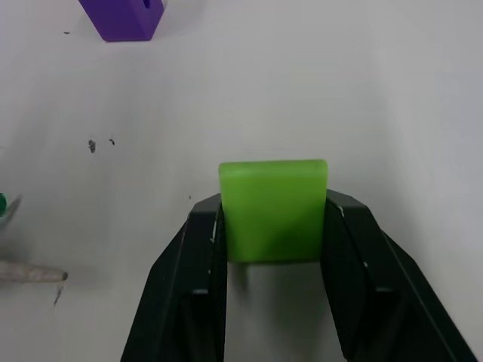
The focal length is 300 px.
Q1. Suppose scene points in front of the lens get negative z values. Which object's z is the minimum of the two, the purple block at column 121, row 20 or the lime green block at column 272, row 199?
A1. The purple block.

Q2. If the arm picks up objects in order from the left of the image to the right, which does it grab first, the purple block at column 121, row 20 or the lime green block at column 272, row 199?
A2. The purple block.

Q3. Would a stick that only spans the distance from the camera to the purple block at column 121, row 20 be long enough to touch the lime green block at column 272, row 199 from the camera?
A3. Yes.

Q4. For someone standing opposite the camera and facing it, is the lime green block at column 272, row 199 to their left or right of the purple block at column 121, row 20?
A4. Left.

